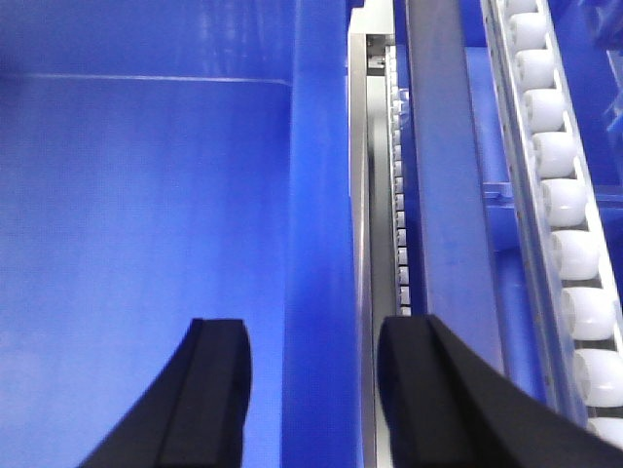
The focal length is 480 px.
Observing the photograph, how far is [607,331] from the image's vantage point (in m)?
0.260

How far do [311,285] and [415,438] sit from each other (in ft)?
0.330

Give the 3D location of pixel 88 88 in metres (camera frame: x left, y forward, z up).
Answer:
(0.145, 0.318, 0.086)

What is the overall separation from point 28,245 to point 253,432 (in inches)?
6.57

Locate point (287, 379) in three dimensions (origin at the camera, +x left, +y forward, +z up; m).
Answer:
(0.008, 0.168, -0.056)

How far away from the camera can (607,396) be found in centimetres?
24.5

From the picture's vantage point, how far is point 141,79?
318 millimetres

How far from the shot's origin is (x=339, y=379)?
16.7 centimetres

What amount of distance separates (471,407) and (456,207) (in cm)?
19.4

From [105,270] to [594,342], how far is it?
275 millimetres

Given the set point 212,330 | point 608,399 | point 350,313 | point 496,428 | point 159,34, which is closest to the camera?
point 496,428

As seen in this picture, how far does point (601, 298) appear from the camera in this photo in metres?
0.265

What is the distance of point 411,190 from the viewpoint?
27.8 cm

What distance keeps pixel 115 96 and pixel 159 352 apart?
0.168 meters

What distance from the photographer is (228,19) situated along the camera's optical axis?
0.274 metres

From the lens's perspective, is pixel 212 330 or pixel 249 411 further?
pixel 249 411

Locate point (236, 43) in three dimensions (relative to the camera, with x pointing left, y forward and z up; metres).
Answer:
(0.045, 0.291, 0.106)

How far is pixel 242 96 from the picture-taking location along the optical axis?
31.8cm

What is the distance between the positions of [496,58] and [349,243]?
26.2cm

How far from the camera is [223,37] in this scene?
11.31 inches

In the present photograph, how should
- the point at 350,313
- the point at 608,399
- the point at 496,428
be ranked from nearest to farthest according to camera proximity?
the point at 496,428 < the point at 350,313 < the point at 608,399

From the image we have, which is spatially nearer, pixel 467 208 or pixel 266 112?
pixel 467 208

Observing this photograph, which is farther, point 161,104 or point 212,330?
point 161,104
